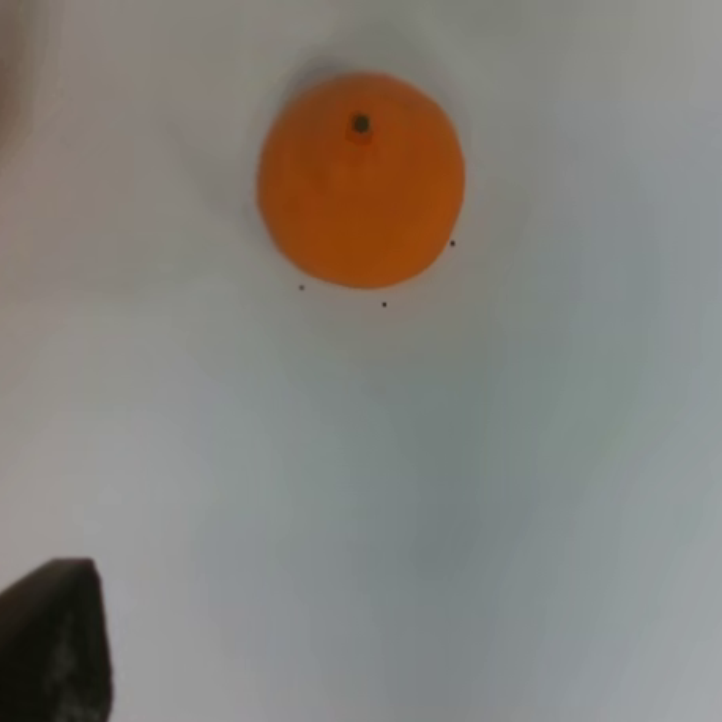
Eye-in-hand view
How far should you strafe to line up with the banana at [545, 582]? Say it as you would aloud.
no banana in this image
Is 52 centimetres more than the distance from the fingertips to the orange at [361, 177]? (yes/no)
yes
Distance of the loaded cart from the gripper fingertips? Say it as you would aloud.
no loaded cart in this image
